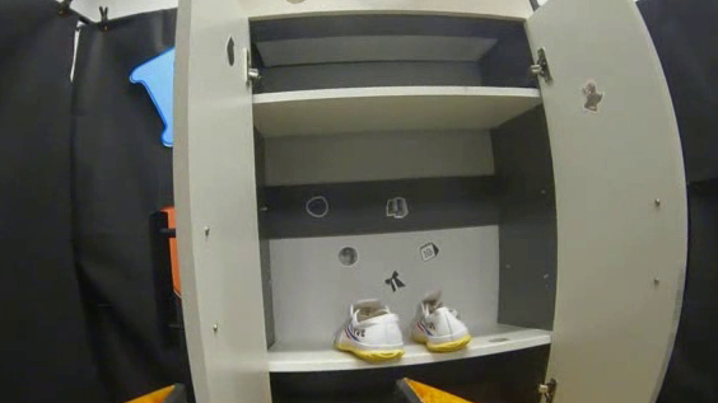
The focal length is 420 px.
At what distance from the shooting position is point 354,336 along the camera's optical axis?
57.3 centimetres

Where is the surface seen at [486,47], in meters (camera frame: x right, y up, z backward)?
(0.260, 0.340, -0.723)

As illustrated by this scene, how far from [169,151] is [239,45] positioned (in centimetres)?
59.6

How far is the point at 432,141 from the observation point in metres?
0.82

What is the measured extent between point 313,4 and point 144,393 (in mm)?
1109

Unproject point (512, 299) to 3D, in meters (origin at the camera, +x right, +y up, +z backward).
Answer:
(0.306, -0.213, -0.740)

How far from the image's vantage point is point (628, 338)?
400mm

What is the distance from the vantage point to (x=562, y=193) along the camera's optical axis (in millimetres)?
568

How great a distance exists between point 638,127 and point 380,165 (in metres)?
0.51

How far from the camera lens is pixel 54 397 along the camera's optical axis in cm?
66.4

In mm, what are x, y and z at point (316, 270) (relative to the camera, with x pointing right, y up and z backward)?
(-82, -153, -783)

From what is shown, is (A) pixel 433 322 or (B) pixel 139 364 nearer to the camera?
(A) pixel 433 322

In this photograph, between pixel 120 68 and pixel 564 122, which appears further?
pixel 120 68

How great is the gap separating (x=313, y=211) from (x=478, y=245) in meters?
0.35

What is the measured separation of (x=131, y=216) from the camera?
0.92m

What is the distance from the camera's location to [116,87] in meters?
0.96

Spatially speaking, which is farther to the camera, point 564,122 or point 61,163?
point 61,163

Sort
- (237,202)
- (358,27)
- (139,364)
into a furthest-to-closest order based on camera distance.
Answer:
(139,364) → (358,27) → (237,202)

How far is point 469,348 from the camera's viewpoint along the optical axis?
0.56 metres

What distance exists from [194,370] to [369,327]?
0.31m

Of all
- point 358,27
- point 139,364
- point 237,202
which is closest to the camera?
point 237,202

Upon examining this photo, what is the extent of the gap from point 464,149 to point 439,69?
203 millimetres

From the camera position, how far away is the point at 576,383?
489mm
